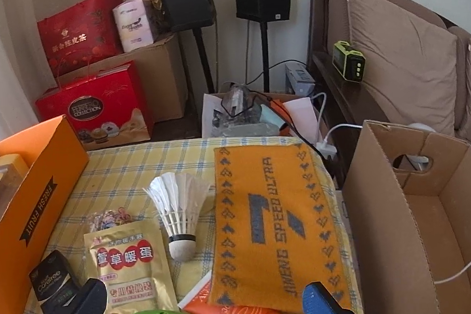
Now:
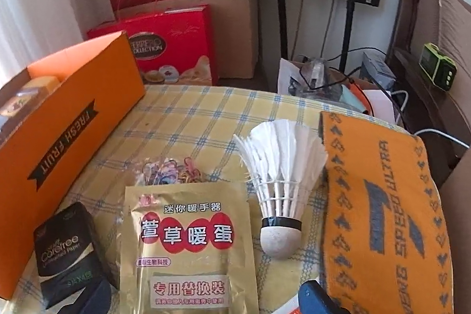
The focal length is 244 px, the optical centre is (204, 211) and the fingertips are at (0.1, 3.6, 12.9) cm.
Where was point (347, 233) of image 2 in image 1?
[232, 235]
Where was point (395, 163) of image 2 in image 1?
[278, 172]
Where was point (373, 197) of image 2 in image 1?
[253, 205]
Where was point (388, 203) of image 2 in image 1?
[268, 206]
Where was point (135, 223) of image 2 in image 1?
[93, 256]
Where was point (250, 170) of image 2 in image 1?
[157, 208]
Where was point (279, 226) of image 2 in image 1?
[177, 240]
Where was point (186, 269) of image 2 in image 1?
[127, 278]
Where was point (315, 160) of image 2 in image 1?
[196, 193]
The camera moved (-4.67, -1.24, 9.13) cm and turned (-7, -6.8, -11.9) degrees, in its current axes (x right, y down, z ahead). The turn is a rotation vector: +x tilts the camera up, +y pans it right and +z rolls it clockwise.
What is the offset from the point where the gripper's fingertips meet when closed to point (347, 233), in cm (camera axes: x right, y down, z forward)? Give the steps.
In image 1: (232, 235)
Lens distortion: too large to triangulate
Depth by eye ≈ 15.1 cm
Right of the camera ≈ 10.1 cm
Down from the camera ≈ 1.6 cm
From the fingertips = (right, down, depth) - fingertips = (10.1, 1.6, 15.1) - (0.1, 3.6, 12.9) = (10.0, -2.0, 2.2) cm
If I closed now, would that point be between the fingertips? no
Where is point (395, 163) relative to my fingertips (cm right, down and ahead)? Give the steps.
In image 1: (278, 172)
Lens distortion: too large to triangulate
Depth by eye ≈ 17.4 cm
Right of the camera ≈ 18.0 cm
Down from the camera ≈ -4.5 cm
From the fingertips = (right, down, depth) - fingertips = (18.0, -4.5, 17.4) - (0.1, 3.6, 12.9) = (17.9, -8.1, 4.5) cm
If I closed now, would that point be between the fingertips? no
